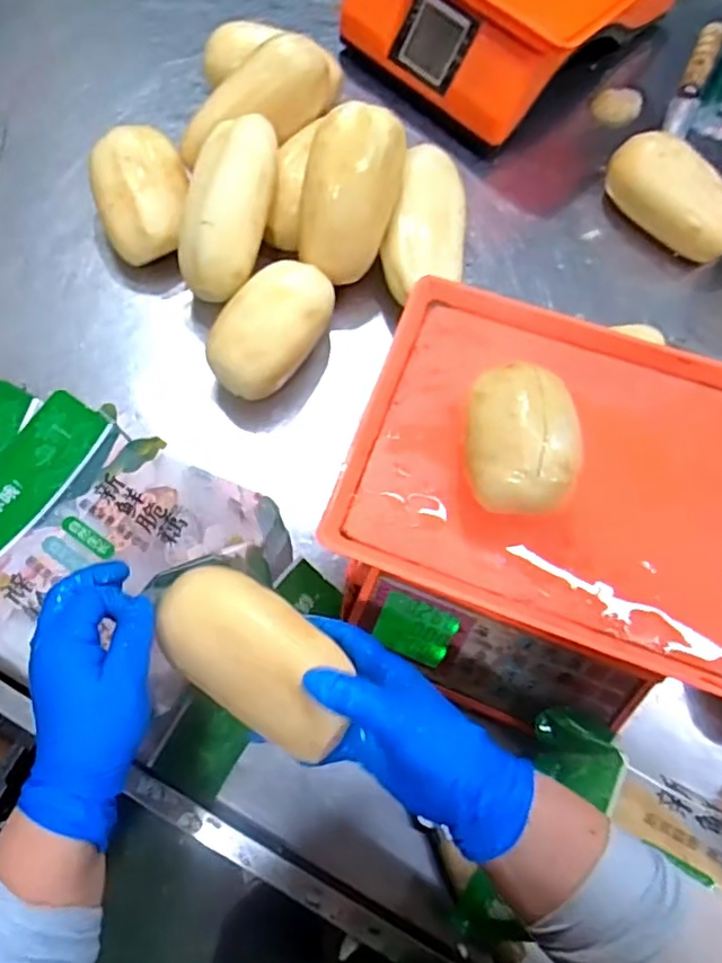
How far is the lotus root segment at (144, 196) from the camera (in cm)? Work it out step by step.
Opposite edges: (138, 125), (138, 268)
Real size ≈ 14.2 cm
Size in the image = 268 - 125 = 143 px
Focal length ≈ 670 px
Distance from the camera = focal length * real size / size in the image = 670 * 14.2 / 143 = 66.5 cm
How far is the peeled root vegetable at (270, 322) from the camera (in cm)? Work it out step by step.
Opposite edges: (317, 269), (221, 388)
Real size ≈ 14.1 cm
Size in the image = sqrt((317 - 221)^2 + (388 - 269)^2) = 153 px
Distance from the camera = focal length * real size / size in the image = 670 * 14.1 / 153 = 61.7 cm
